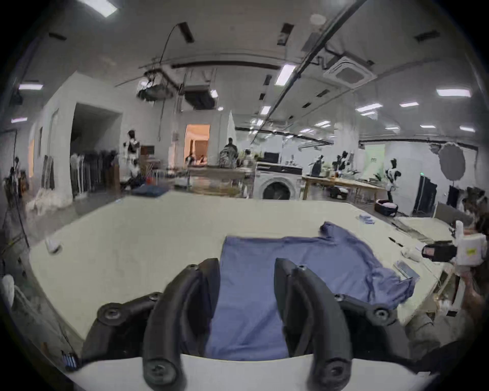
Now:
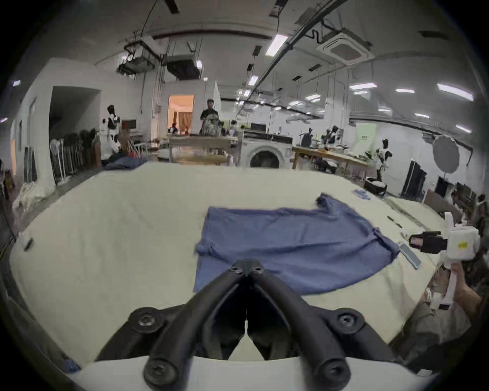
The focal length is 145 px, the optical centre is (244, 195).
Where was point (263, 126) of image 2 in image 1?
[276, 155]
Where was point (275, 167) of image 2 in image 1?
[285, 198]
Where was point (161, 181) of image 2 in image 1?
[183, 210]
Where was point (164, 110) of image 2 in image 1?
[181, 138]
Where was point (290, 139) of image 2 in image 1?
[300, 170]
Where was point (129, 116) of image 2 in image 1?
[148, 142]
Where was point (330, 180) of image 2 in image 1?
[336, 209]
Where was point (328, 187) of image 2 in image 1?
[331, 216]
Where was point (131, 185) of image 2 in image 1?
[156, 211]
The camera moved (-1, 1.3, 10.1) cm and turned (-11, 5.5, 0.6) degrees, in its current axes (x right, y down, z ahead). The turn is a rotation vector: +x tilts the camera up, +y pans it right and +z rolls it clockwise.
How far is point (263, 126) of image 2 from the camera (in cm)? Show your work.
Match in image 1: (276, 155)
Lens distortion: too large to triangulate
Depth by eye ≈ 782.5 cm
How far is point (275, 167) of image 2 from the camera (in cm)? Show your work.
Match in image 1: (285, 198)
Lens distortion: small
Without the rotation = (285, 198) rotated by (11, -5.5, -0.6) degrees = (271, 170)
Shift in x = 271 - 275 = -4 px, too small to triangulate
Depth by eye ≈ 172.6 cm
